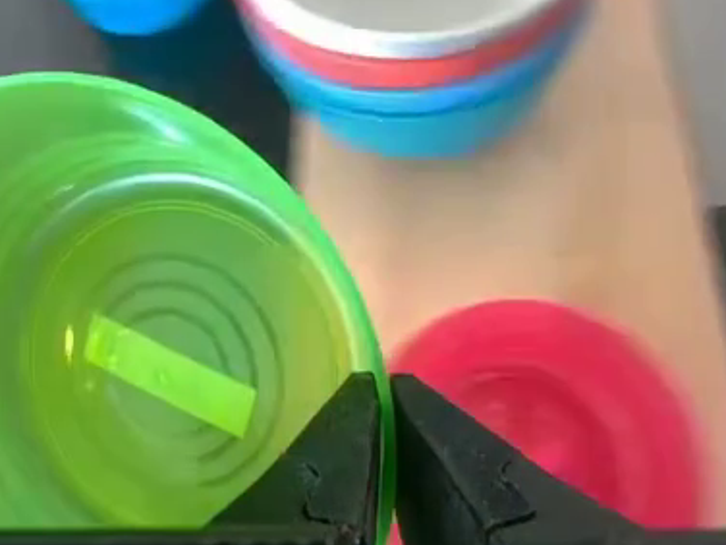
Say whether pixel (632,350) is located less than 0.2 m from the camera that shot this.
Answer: no
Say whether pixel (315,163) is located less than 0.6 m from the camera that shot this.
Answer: yes
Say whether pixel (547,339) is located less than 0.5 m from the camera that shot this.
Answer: yes
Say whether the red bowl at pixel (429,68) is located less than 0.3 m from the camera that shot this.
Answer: yes
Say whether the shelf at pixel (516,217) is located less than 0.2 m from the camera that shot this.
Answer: no
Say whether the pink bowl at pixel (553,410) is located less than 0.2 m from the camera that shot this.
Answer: no
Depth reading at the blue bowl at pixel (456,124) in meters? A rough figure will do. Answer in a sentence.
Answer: It's roughly 0.26 m from the lens.
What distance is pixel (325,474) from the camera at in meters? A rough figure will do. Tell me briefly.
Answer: About 0.07 m.
